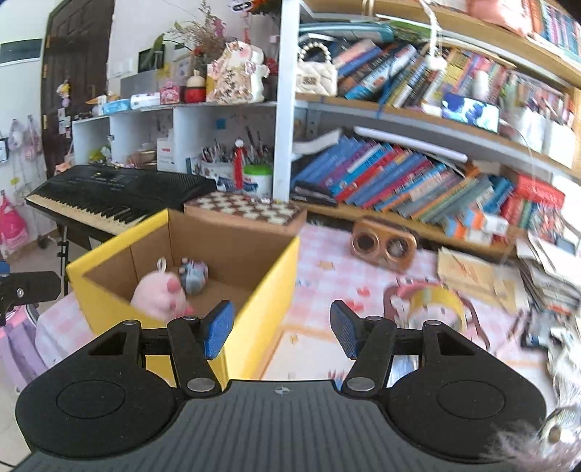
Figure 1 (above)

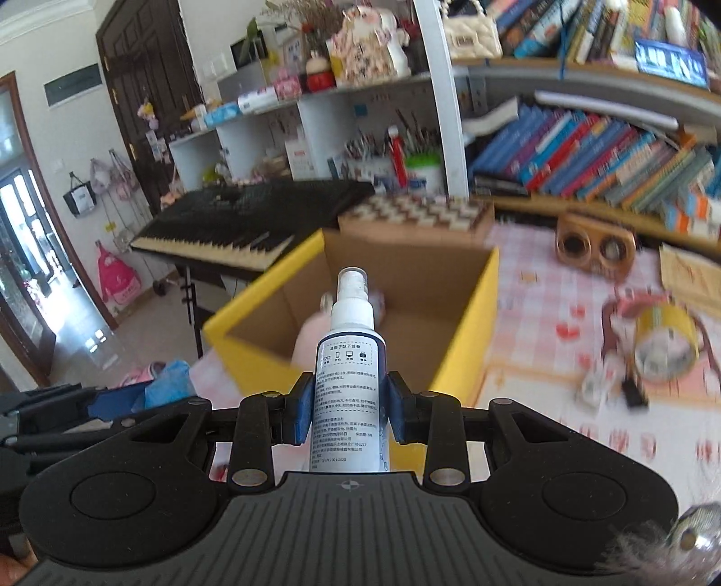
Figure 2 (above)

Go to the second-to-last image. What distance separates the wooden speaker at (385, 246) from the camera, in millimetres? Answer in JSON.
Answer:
{"answer_mm": 505}
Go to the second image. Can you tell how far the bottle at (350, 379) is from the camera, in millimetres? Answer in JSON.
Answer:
{"answer_mm": 123}
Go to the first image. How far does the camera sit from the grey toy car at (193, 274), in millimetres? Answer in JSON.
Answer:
{"answer_mm": 405}
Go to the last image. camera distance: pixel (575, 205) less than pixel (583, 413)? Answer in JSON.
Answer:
{"answer": false}
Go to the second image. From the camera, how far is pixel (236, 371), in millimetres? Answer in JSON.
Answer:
{"answer_mm": 335}
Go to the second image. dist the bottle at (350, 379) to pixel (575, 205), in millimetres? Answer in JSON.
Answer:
{"answer_mm": 648}
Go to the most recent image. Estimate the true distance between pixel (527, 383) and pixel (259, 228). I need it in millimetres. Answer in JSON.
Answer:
{"answer_mm": 660}
